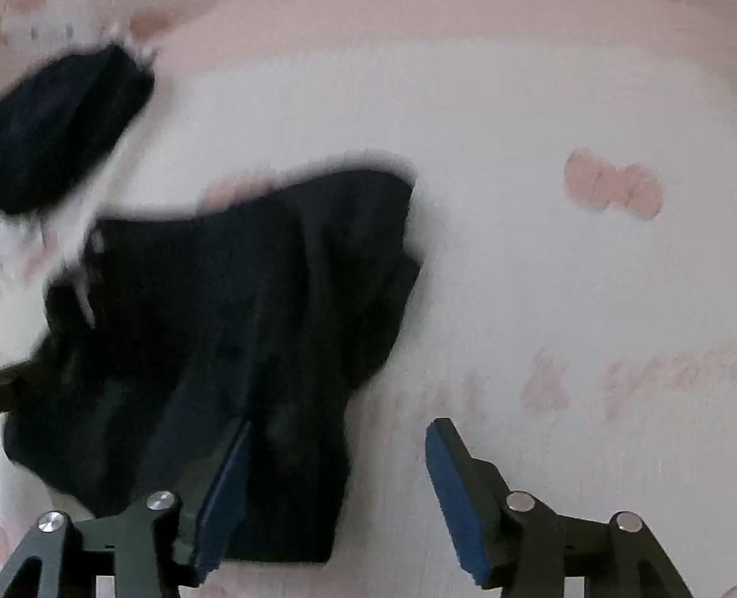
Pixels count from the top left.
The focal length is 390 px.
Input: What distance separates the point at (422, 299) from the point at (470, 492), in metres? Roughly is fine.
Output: The distance of the point at (422, 299) from the point at (470, 492) is about 0.11 m.
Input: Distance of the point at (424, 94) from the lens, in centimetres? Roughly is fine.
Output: The point at (424, 94) sits 24 cm from the camera.
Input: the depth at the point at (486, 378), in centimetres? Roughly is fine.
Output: The point at (486, 378) has a depth from the camera of 16 cm.
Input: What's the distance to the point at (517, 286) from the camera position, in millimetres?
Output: The point at (517, 286) is at a depth of 173 mm.
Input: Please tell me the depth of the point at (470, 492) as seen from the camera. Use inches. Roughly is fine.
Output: The point at (470, 492) is at a depth of 3 in.
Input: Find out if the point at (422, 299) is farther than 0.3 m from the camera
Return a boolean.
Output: False
